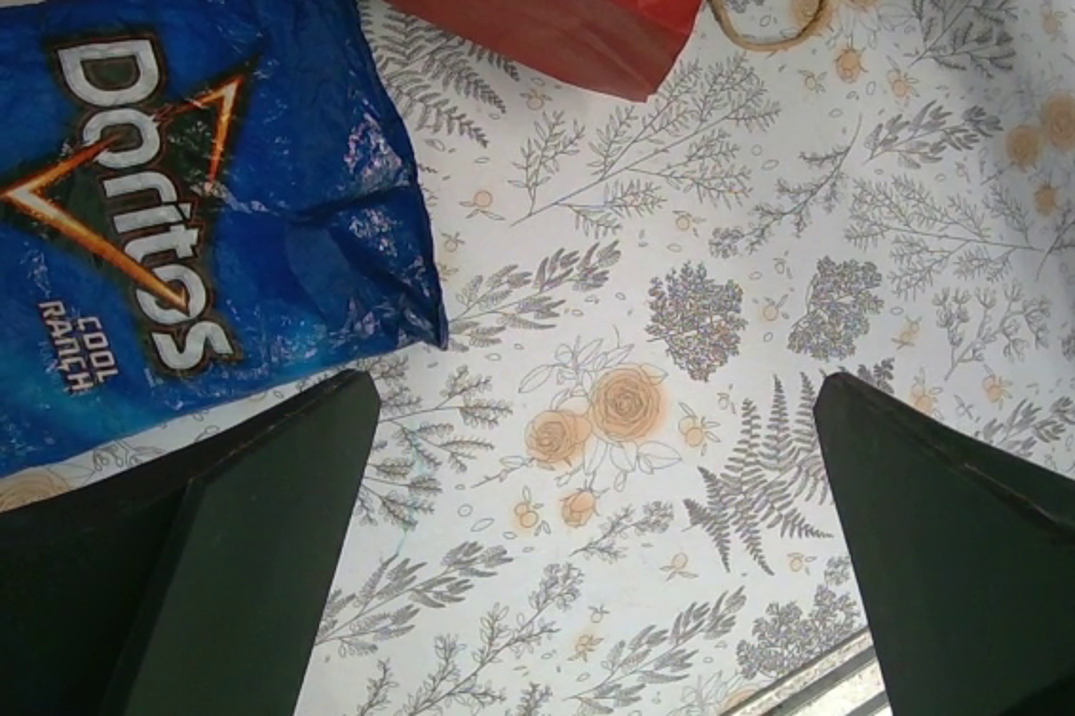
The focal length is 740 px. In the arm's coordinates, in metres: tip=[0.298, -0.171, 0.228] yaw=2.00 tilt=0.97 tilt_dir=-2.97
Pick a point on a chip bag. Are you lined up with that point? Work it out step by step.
Chip bag: at (217, 228)
Where the gripper would land, going straight down: (444, 350)
Error right in the picture ≈ -0.093 m
Error up in the picture ≈ 0.050 m
Picture right, in the arm's axes = (cos(yaw), sin(yaw)) = (cos(2.00), sin(2.00)) = (-0.416, 0.909)
Picture up, in the arm's axes = (-sin(yaw), cos(yaw)) = (-0.909, -0.416)
Move = error right × picture right + error up × picture up = -0.093 × (-0.416, 0.909) + 0.050 × (-0.909, -0.416) = (-0.007, -0.105) m
Goal = tip + move = (0.298, -0.171) + (-0.007, -0.105) = (0.291, -0.276) m
Length of the move = √((-0.007)² + (-0.105)²) = 0.105 m
Lined up (within 0.02 m)? 0.105 ≥ 0.02, so no
